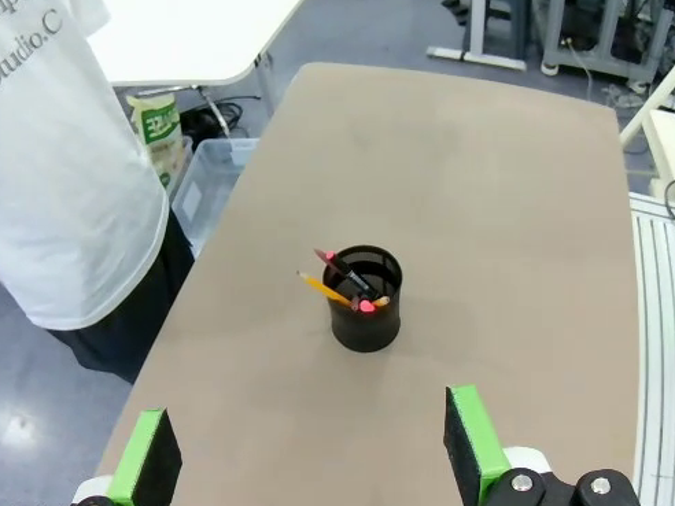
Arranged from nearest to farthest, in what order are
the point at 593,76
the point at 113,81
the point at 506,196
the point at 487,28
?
the point at 506,196
the point at 113,81
the point at 593,76
the point at 487,28

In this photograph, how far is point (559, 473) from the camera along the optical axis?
1.528 ft

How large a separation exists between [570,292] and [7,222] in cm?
75.4

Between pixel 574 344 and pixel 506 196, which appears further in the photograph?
pixel 506 196

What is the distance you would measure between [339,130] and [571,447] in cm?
58.0

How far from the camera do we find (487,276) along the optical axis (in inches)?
24.36

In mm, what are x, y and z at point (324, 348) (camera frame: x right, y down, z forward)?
(-15, 113, 580)

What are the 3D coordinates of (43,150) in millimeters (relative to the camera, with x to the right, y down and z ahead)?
(-381, -138, 562)

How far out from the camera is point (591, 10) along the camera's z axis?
7.125ft

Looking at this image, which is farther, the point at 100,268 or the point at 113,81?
the point at 113,81

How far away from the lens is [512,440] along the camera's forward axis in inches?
19.50

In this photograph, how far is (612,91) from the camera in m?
2.162

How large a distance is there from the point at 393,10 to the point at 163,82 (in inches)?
92.89

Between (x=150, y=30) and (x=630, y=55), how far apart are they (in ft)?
7.426

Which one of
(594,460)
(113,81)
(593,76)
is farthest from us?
(593,76)

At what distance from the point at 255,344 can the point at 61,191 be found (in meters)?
0.342

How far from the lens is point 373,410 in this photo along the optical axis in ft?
1.743

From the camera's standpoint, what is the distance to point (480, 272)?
24.54 inches

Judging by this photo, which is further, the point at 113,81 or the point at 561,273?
the point at 113,81

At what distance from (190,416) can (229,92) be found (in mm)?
2136

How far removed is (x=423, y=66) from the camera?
247.3cm

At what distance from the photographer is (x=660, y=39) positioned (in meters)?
1.945

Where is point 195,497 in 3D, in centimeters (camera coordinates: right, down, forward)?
(-15.3, 26.8, 48.5)
